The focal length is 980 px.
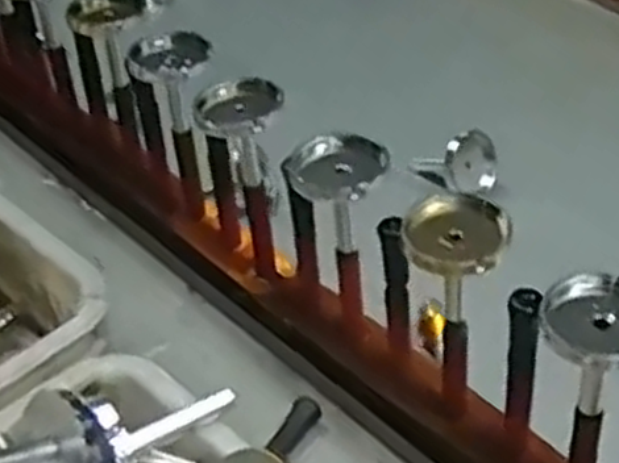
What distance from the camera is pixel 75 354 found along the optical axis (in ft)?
2.144

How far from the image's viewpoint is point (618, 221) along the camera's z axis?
2.976ft

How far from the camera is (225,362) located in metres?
0.757

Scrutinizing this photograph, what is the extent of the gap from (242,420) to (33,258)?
218 mm

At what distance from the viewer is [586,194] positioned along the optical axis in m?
0.929

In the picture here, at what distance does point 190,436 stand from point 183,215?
0.345 meters

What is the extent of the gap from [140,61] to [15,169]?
0.283 m

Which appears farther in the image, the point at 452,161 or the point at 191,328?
the point at 452,161

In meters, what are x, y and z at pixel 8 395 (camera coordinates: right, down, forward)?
(-0.182, 0.099, 0.620)

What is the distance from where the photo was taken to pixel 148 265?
85.9cm

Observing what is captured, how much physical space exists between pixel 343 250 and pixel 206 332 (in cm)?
16.6

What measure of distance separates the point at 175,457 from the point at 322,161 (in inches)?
8.33

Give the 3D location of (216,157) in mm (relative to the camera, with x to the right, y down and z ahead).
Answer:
(-74, -60, 790)

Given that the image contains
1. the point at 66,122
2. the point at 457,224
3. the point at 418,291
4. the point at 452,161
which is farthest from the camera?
the point at 66,122

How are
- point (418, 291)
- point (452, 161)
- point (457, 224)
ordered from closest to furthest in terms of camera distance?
point (457, 224), point (418, 291), point (452, 161)

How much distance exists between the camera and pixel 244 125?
0.684 m

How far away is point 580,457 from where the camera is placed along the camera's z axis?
579 mm

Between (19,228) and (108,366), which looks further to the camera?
(19,228)

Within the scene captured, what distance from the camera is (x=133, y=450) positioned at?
1.805ft

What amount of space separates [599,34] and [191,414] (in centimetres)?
76.2

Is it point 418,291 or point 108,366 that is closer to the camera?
point 108,366

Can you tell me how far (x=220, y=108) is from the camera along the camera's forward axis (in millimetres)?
736

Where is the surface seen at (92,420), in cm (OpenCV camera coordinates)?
(-11.6, 10.2, 54.5)
